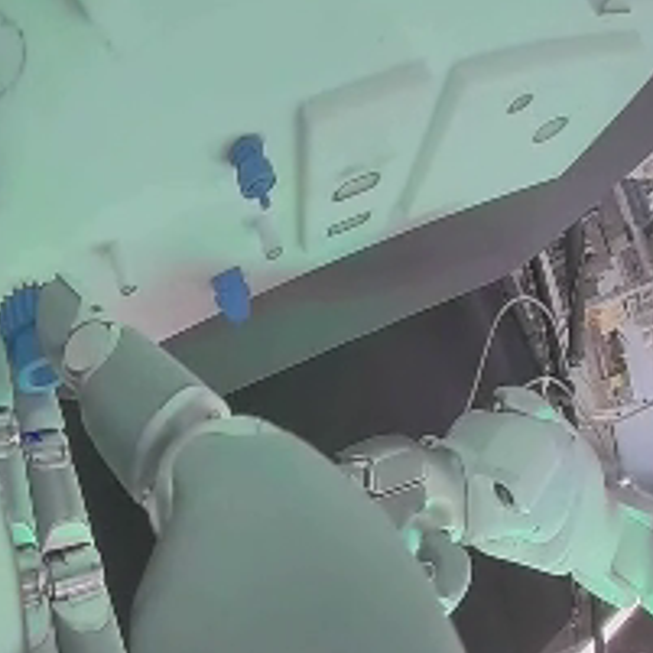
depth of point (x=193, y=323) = 32.1 centimetres.
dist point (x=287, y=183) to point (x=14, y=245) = 12.1 centimetres.
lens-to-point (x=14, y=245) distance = 13.8 centimetres.
